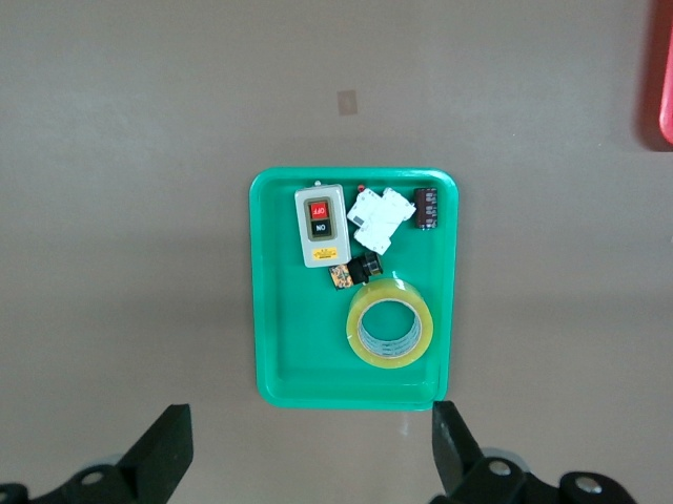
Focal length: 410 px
Looking through the camera, pixel column 299, row 358 is about 58.8 cm away.
The distance from pixel column 292, row 477 to pixel column 299, row 358 is 20.1 cm.
The estimated depth of pixel column 292, row 477 from the camera is 63.0 cm.
Pixel column 24, row 400 and pixel column 360, row 297 differ in depth, and the closer of them is pixel column 360, row 297.
